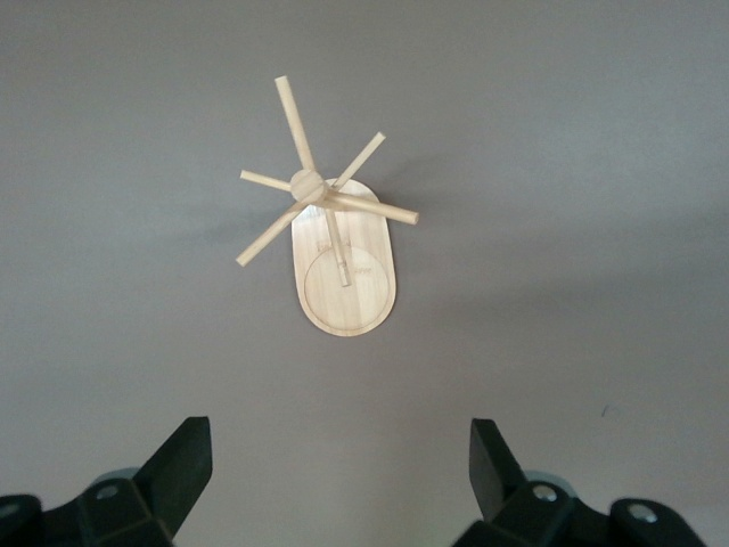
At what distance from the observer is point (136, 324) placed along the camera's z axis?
63.0cm

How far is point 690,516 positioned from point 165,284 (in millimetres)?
855

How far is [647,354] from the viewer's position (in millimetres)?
637

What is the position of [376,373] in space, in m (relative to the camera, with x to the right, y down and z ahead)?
(0.012, 0.137, 0.640)

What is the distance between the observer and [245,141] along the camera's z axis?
0.60 m

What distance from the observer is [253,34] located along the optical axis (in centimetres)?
58.3

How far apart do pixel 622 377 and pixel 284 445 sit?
0.51 metres

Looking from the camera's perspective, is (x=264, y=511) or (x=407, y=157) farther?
(x=264, y=511)

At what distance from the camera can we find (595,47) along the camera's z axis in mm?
586

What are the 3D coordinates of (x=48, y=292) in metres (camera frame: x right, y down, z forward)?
(-0.456, 0.020, 0.624)

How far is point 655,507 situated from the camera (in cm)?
9.8

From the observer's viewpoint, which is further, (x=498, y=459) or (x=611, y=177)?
(x=611, y=177)

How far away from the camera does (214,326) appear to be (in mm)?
631

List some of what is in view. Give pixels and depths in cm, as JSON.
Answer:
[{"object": "rack", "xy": [347, 274], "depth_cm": 60.6}]

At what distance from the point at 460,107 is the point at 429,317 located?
0.29 m

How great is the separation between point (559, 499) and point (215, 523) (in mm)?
708

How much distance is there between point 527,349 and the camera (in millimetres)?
636
